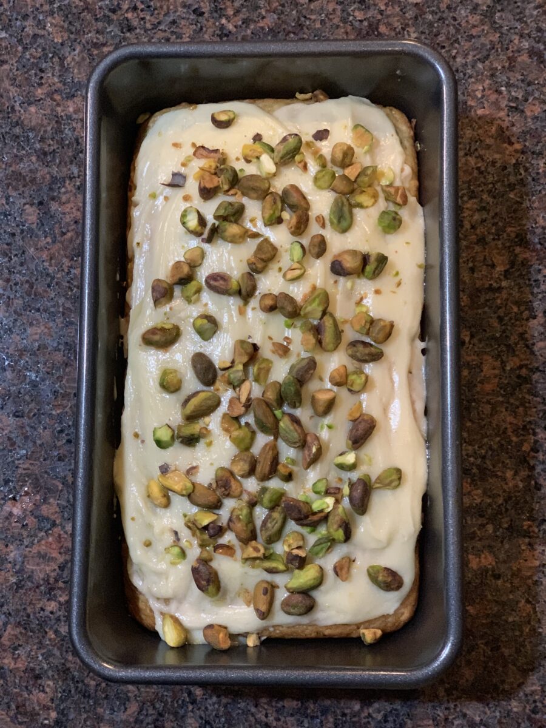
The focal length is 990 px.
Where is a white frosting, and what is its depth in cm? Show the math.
Location: (377, 395)
Edge pixels: (264, 111), (275, 621)
Size in the image = √((275 − 264)² + (621 − 111)²) = 510 px
Physical size ≈ 19.8 cm
Depth = focal length × physical size / size in the image = 990 × 19.8 / 510 = 38.4 cm
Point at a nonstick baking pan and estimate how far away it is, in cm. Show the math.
Location: (105, 355)
Edge pixels: (258, 683), (262, 45)
Size in the image = √((262 − 258)² + (683 − 45)²) = 638 px
Physical size ≈ 24.2 cm
Depth = focal length × physical size / size in the image = 990 × 24.2 / 638 = 37.6 cm
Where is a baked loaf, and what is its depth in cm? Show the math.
Location: (272, 372)
Edge pixels: (258, 643), (280, 101)
Size in the image = √((280 − 258)² + (643 − 101)²) = 542 px
Physical size ≈ 20.9 cm
Depth = focal length × physical size / size in the image = 990 × 20.9 / 542 = 38.2 cm
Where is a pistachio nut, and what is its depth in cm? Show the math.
Location: (241, 523)
Edge pixels: (238, 500), (246, 543)
Size in the image = √((246 − 238)² + (543 − 500)²) = 44 px
Physical size ≈ 1.7 cm
Depth = focal length × physical size / size in the image = 990 × 1.7 / 44 = 38.2 cm
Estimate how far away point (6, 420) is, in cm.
42.6
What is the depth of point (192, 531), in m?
0.381
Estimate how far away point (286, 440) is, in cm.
38.1
